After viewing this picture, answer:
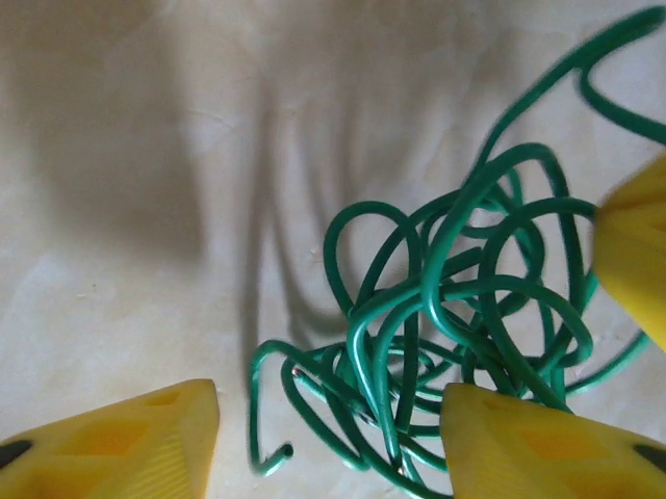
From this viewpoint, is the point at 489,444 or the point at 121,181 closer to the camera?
the point at 489,444

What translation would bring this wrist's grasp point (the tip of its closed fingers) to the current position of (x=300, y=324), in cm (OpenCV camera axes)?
(-0.8, -1.5, 1.8)

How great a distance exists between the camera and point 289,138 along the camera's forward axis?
0.334ft

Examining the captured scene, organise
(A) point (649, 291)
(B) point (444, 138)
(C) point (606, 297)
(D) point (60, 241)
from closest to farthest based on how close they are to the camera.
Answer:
(A) point (649, 291) → (D) point (60, 241) → (B) point (444, 138) → (C) point (606, 297)

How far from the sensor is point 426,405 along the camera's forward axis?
117 millimetres

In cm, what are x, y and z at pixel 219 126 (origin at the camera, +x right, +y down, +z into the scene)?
(-2.5, -3.0, 9.6)

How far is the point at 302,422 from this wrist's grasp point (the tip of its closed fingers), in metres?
0.028

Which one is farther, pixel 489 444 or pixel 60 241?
pixel 60 241

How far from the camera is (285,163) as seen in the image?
0.337 feet

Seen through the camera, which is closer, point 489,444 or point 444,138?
point 489,444

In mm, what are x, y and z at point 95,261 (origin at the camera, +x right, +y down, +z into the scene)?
(-52, 2, 92)

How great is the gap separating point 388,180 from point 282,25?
0.153 feet

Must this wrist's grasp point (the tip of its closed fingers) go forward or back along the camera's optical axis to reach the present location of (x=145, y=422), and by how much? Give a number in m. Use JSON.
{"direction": "back", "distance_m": 0.023}

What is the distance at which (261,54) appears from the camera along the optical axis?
0.096m

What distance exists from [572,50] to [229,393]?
0.472ft

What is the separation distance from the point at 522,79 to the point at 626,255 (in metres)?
0.078

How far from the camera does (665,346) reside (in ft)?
0.218

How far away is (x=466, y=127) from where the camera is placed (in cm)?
11.8

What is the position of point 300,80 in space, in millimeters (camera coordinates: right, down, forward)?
(-6, -42, 100)

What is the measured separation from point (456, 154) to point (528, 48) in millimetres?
39

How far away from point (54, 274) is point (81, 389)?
2.8 cm

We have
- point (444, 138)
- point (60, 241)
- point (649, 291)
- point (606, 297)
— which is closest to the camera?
point (649, 291)

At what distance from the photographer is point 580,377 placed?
0.153 meters

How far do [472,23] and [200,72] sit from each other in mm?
76

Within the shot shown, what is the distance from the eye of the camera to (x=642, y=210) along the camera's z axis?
0.219 feet

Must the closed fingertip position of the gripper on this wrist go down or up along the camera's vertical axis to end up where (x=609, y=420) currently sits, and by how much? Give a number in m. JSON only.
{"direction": "down", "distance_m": 0.034}

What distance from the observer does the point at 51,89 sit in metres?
0.084
